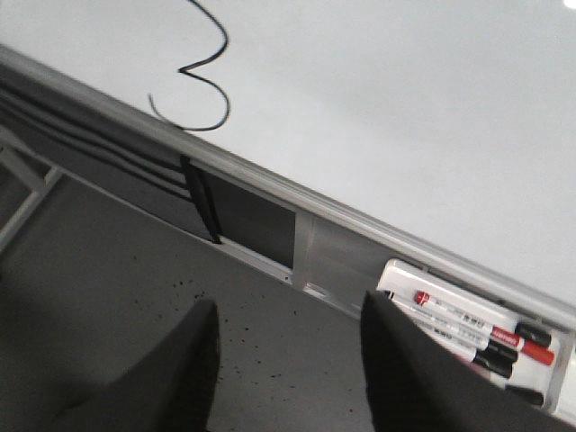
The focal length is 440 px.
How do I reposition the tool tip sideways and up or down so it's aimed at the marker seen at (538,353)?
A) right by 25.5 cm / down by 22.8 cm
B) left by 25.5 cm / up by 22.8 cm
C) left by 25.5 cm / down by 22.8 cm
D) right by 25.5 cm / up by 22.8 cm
A
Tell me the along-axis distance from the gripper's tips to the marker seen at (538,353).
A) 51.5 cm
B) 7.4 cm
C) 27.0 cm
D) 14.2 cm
C
